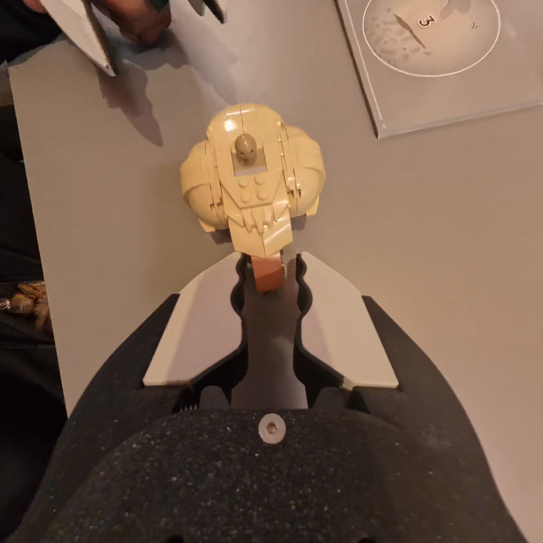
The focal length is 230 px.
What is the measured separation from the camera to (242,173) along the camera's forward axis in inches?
4.45

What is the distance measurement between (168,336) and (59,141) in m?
0.244

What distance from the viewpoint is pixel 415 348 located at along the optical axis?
7.3 centimetres

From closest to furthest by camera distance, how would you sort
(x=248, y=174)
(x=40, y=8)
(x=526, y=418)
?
(x=248, y=174) → (x=526, y=418) → (x=40, y=8)

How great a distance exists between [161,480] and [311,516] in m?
0.027

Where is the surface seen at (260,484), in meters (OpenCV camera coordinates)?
(-0.002, 0.039, 0.042)

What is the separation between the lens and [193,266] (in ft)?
0.570

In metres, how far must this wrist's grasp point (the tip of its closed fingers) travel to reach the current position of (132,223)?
0.122

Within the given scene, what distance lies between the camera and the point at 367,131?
0.182m

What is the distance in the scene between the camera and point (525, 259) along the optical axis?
0.155m

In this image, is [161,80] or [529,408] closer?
[529,408]

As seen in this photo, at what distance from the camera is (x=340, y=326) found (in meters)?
0.080

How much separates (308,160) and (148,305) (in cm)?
14.8

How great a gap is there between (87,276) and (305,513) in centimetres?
20.8

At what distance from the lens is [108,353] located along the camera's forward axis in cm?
16.6

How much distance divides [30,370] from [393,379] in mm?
235

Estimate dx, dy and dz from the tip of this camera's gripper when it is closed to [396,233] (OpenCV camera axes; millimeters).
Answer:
(91, -18, 22)

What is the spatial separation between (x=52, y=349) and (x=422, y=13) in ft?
1.353

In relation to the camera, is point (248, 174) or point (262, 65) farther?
point (262, 65)

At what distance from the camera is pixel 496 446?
0.138 metres

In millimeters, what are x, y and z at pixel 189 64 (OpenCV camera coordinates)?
(-74, -189, 208)

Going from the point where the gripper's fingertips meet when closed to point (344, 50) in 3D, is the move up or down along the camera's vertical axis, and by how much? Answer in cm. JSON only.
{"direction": "up", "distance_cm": 18.2}

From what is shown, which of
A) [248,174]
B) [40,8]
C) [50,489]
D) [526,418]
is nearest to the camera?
[50,489]

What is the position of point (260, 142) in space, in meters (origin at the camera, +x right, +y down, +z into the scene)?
(-0.005, -0.065, 0.115)

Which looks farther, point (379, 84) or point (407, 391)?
point (379, 84)

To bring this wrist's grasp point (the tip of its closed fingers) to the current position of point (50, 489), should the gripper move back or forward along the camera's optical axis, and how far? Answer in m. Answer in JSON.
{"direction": "back", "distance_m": 0.101}

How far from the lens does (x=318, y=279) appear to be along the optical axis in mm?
103
